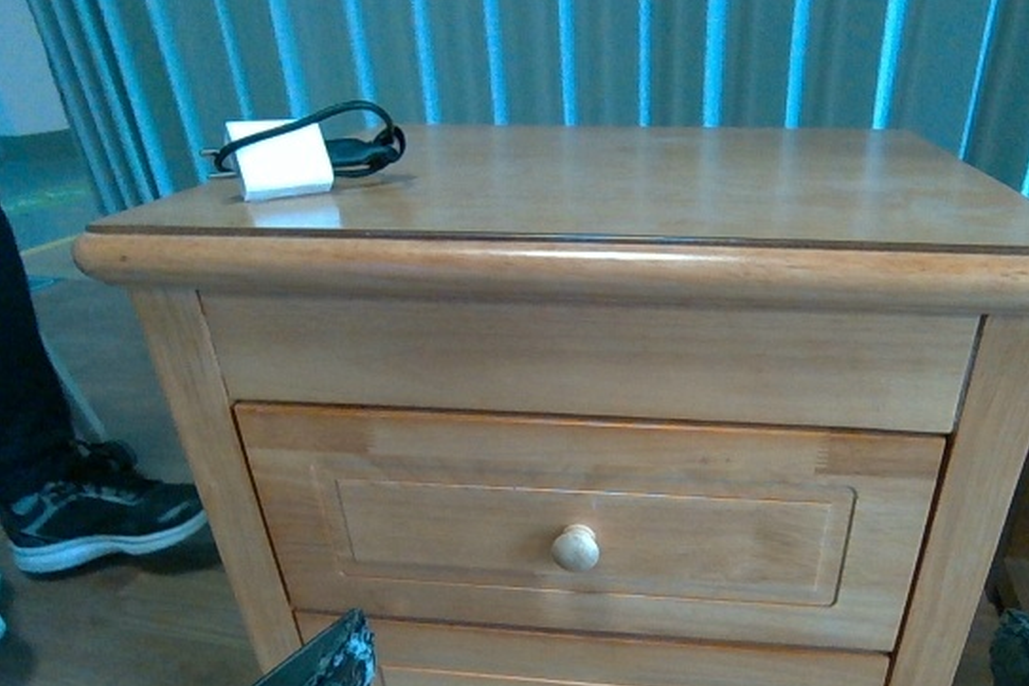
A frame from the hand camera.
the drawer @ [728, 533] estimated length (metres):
0.365
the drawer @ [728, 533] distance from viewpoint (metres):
0.408
